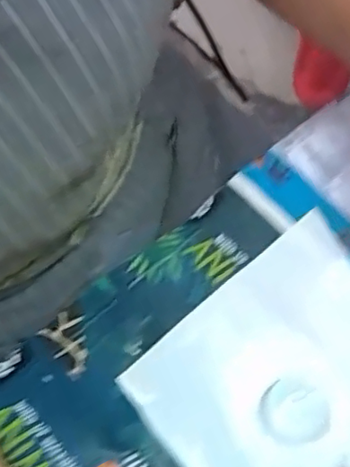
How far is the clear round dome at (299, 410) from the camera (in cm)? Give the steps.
Edges: (258, 410), (330, 410)
Real size ≈ 3.6 cm
Size in the image = 330 - 258 = 72 px
Focal length ≈ 590 px
Depth = focal length * real size / size in the image = 590 * 3.6 / 72 = 29.5 cm
